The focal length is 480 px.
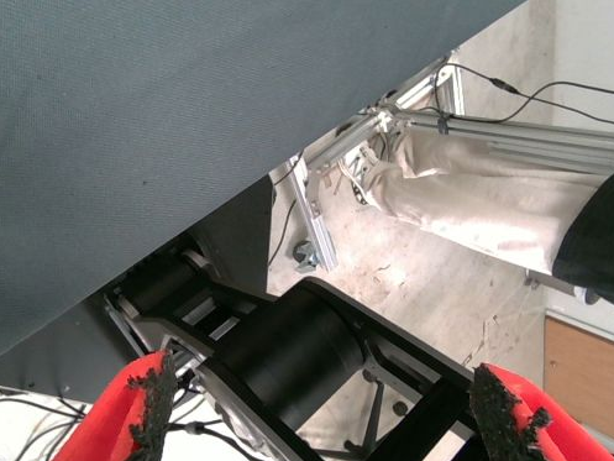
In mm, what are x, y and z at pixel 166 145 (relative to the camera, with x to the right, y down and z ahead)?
(-58, -35, 195)

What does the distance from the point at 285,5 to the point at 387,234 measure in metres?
1.455

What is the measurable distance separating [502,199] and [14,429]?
1216 mm

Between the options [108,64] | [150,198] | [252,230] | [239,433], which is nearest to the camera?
[108,64]

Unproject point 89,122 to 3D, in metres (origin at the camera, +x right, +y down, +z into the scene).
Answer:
(-0.079, -0.039, 0.173)

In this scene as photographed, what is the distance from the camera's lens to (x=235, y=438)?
58.8 centimetres

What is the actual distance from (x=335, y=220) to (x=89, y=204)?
1.293 m

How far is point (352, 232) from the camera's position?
152.3 cm

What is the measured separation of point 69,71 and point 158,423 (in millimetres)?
133

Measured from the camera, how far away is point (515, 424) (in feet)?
0.264

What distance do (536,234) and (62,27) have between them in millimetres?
1091

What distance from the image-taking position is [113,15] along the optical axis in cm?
17.0

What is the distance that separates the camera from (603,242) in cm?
95.6

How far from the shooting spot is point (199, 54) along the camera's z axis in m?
0.195

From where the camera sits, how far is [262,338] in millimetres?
502

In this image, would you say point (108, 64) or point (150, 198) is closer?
point (108, 64)

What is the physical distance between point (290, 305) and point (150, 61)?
380 millimetres

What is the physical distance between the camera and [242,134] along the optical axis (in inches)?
8.60

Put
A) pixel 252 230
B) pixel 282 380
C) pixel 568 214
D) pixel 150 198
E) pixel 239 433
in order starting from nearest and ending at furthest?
pixel 150 198, pixel 282 380, pixel 239 433, pixel 252 230, pixel 568 214

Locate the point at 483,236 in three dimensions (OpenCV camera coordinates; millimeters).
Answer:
(426, 16, 1188)

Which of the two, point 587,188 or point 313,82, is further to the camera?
point 587,188

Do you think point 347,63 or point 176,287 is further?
point 176,287

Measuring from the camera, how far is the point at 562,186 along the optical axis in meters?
1.046
